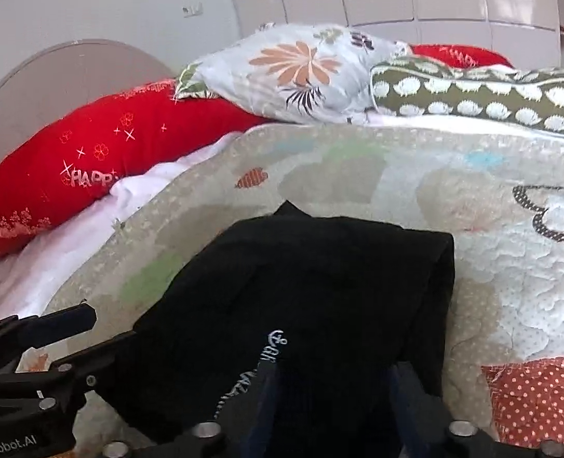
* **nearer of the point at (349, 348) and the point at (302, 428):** The point at (302, 428)
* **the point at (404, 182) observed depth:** 32.6 centimeters
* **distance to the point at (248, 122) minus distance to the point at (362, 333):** 56.0 centimeters
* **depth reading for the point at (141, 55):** 159.5 centimeters
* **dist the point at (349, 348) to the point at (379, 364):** 1.7 centimeters
